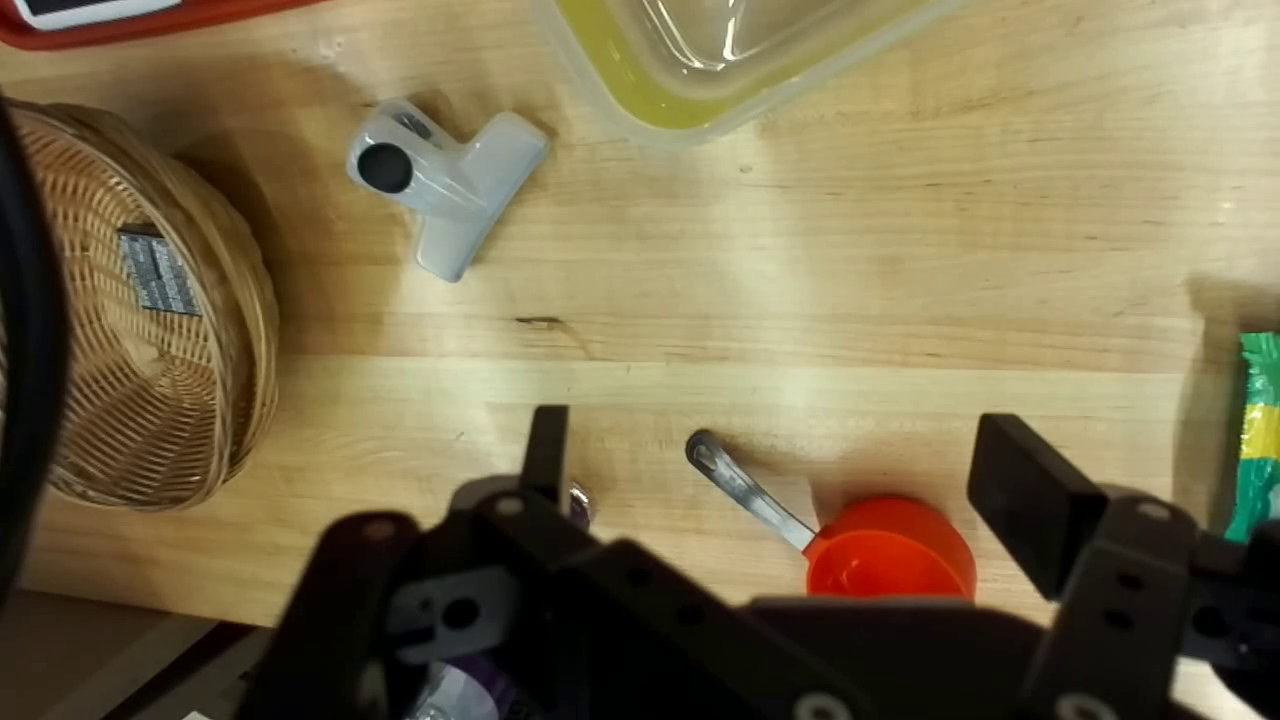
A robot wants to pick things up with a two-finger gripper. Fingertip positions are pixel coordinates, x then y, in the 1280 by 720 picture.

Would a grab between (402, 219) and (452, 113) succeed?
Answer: Yes

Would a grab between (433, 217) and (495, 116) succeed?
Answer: No

